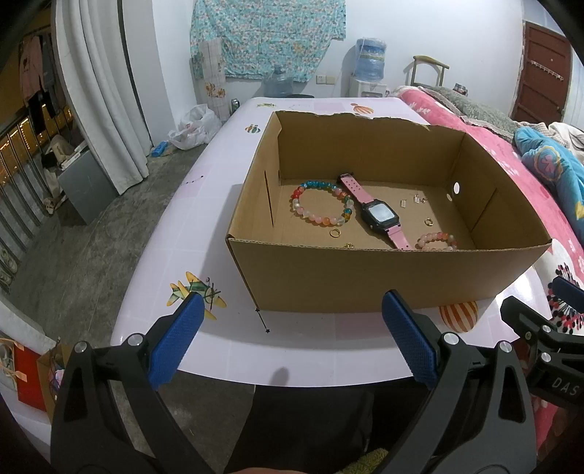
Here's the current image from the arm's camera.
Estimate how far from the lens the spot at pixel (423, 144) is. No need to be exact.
276 millimeters.
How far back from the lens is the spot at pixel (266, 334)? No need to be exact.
193 millimeters.
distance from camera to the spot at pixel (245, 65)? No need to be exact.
1521 millimeters.
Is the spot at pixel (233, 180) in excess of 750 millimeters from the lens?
No.
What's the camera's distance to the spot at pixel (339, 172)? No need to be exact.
327 millimeters.
